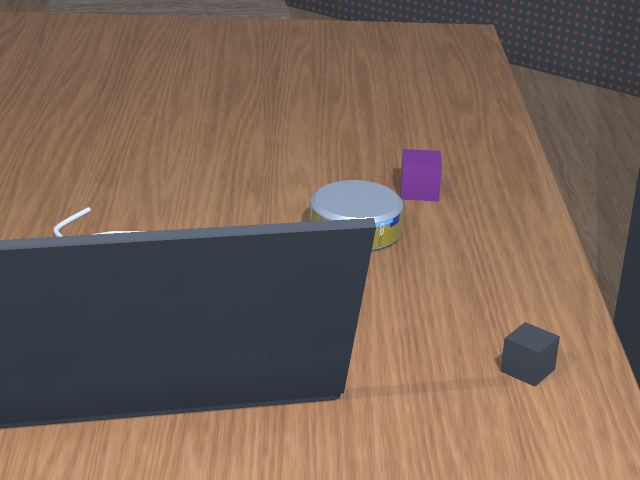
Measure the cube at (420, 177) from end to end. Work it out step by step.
Physical size ≈ 4.9 cm
Edges: (419, 199), (422, 150)
Apparent size = √((422 - 419)² + (199 - 150)²) = 49 px
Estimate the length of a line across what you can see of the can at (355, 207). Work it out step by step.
Physical size ≈ 8.6 cm
Edges: (318, 190), (401, 229)
Apparent size = √((401 - 318)² + (229 - 190)²) = 92 px
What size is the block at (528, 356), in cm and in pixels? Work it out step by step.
Physical size ≈ 4.3 cm
Edges: (519, 379), (540, 328)
Apparent size = √((540 - 519)² + (379 - 328)²) = 55 px
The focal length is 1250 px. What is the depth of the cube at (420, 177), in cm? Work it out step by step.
Depth = focal length · physical size / apparent size = 1250 · 4.9 / 49 = 125.0 cm
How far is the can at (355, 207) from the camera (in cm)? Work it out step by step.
Depth = focal length · physical size / apparent size = 1250 · 8.6 / 92 = 116.8 cm
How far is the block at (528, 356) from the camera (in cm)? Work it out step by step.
Depth = focal length · physical size / apparent size = 1250 · 4.3 / 55 = 97.7 cm
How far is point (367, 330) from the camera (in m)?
1.016
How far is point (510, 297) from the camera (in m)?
1.069
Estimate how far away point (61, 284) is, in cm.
77.9
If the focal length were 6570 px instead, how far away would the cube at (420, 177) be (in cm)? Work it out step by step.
Depth = focal length · physical size / apparent size = 6570 · 4.9 / 49 = 657.0 cm
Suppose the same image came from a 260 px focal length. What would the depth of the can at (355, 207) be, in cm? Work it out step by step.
Depth = focal length · physical size / apparent size = 260 · 8.6 / 92 = 24.3 cm
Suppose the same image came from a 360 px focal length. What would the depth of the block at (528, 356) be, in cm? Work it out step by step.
Depth = focal length · physical size / apparent size = 360 · 4.3 / 55 = 28.1 cm
